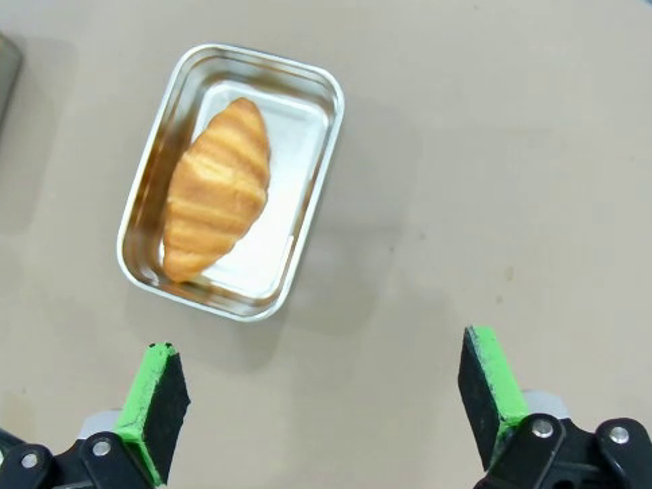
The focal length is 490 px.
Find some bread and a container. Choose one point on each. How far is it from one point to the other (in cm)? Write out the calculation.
Bread: pixel (221, 177), depth ~ 33.6 cm
Container: pixel (299, 96), depth ~ 38.2 cm
Difference in the image plane ~ 8.8 cm
Depth difference = 38.2 - 33.6 = 4.6 cm
Distance = sqrt(difference in the image plane**2 + depth difference**2) = sqrt(8.8**2 + 4.6**2) = 9.9 cm
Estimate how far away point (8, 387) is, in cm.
38.5
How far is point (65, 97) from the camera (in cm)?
39.3
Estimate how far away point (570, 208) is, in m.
0.376
